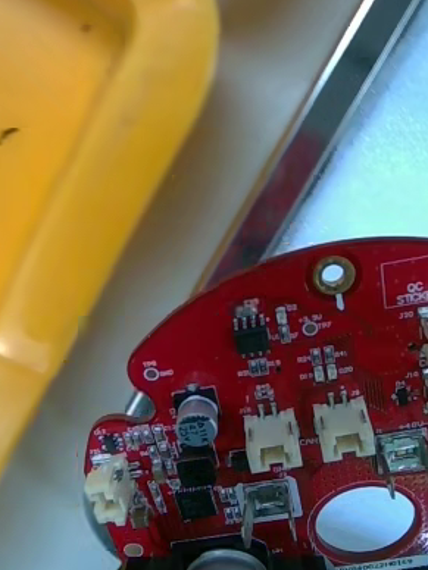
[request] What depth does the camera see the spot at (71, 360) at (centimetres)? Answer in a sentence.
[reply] The spot at (71, 360) is at a depth of 20.3 cm.
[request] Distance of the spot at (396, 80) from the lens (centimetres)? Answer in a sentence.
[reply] The range from the camera to the spot at (396, 80) is 16.9 cm.
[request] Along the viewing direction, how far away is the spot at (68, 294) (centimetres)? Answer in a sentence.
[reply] The distance from the camera to the spot at (68, 294) is 12.1 cm.
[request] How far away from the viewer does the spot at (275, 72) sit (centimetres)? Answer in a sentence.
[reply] The spot at (275, 72) appears at a camera distance of 17.1 cm.
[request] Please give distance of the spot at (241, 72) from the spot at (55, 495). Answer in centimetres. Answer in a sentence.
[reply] The spot at (241, 72) and the spot at (55, 495) sit about 17.0 cm from each other.
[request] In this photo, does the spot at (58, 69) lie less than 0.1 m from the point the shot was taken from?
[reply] no
